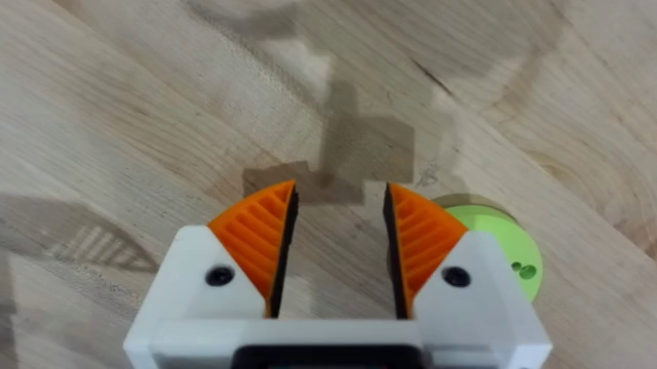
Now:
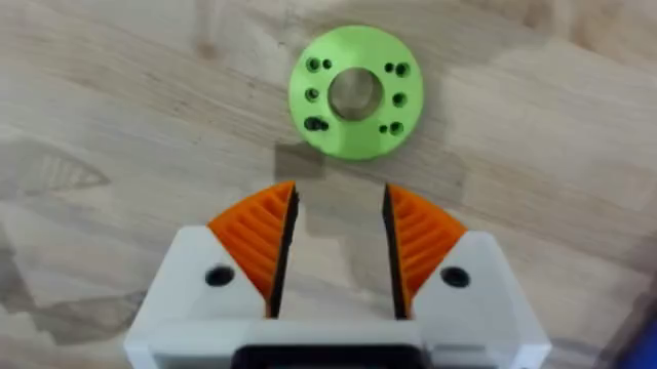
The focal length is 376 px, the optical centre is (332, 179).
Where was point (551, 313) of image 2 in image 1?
out of view
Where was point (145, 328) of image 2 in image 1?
on the gripper
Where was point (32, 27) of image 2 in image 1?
[136, 93]
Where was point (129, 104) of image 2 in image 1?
[217, 203]
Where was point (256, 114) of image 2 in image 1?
[350, 251]
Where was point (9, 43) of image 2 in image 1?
[101, 101]
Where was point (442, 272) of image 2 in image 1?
on the gripper
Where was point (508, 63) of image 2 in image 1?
[612, 276]
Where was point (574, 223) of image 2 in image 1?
out of view
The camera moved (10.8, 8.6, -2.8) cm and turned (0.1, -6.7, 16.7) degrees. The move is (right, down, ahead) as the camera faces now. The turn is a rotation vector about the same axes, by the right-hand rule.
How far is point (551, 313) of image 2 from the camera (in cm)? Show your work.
In image 1: out of view, so can't triangulate
Depth ≈ 31.9 cm
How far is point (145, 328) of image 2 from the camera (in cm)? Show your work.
In image 1: it moves with the camera, so can't triangulate
Depth ≈ 11.0 cm
